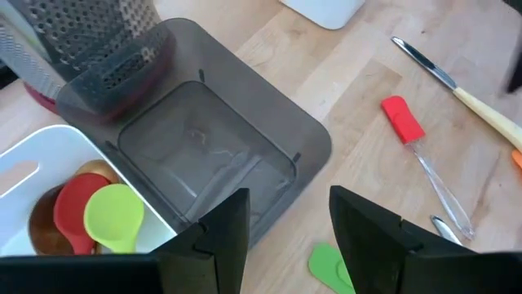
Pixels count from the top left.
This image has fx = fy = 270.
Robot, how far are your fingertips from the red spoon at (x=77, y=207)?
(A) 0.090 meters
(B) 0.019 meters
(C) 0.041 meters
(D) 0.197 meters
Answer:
D
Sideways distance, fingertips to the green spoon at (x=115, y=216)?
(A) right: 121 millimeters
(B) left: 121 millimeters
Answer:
B
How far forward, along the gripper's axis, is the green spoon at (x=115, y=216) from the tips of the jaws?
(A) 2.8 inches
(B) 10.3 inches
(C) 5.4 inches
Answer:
A
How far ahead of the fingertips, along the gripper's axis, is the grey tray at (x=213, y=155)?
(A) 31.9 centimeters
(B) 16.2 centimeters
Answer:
B
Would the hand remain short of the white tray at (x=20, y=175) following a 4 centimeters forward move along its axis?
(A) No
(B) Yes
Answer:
B
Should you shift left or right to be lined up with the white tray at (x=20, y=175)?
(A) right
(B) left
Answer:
B
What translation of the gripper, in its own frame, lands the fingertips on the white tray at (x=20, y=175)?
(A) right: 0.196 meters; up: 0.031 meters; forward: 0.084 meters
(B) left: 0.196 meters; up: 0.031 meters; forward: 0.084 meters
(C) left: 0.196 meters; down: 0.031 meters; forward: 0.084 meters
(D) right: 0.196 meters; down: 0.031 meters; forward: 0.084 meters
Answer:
C
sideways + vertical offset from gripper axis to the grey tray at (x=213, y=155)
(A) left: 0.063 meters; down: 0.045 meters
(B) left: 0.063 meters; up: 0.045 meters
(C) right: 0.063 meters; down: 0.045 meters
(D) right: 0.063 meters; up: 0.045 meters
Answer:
A
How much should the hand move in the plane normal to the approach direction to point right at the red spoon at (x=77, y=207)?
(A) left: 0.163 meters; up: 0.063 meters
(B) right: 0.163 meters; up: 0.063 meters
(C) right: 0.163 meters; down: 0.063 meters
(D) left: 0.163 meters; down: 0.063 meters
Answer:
D
